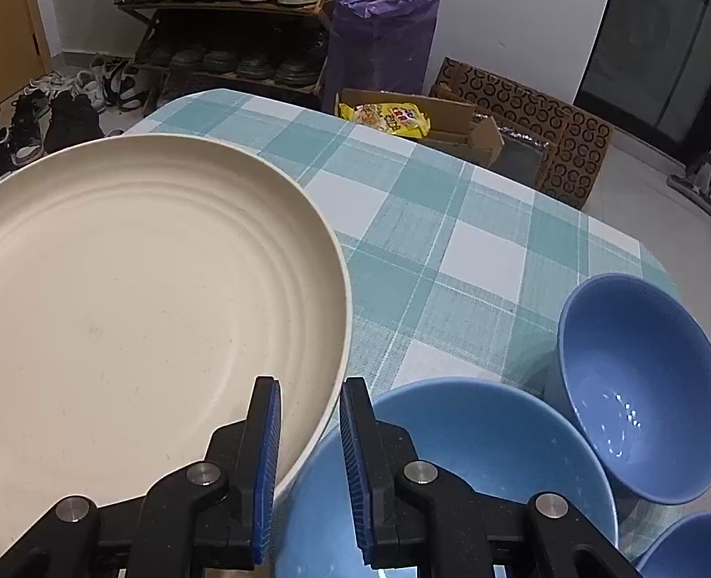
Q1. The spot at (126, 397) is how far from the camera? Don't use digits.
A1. six inches

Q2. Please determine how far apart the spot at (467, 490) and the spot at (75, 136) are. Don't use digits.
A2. fifty-seven inches

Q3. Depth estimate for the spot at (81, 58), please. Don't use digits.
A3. fifty-nine inches

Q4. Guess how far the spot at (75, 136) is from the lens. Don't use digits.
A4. forty-three inches

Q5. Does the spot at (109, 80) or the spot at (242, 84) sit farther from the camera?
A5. the spot at (109, 80)

